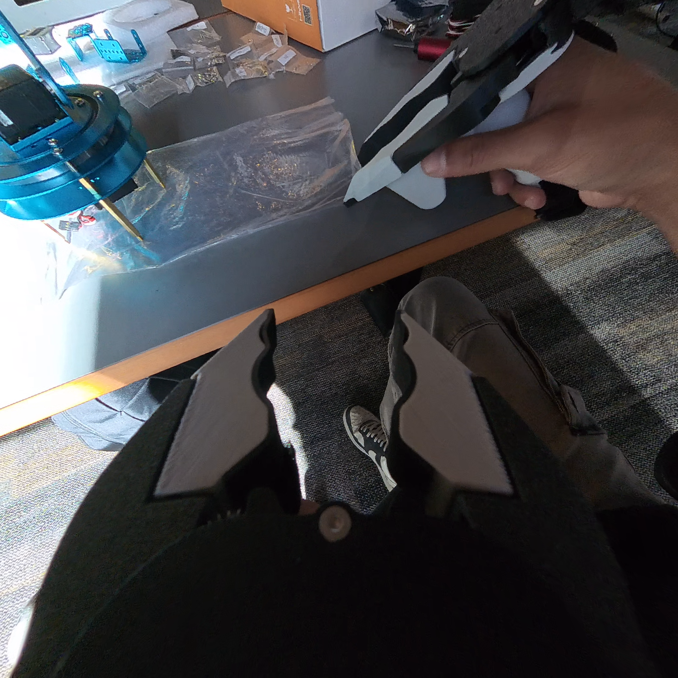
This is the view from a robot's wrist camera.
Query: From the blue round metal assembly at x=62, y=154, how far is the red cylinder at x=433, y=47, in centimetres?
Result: 39.1
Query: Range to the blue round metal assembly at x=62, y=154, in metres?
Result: 0.181
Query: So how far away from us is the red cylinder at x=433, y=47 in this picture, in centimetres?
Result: 33.1
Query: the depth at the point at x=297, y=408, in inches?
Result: 37.0
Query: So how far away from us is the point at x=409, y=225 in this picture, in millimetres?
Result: 233
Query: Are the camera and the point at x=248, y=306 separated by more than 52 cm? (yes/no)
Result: no
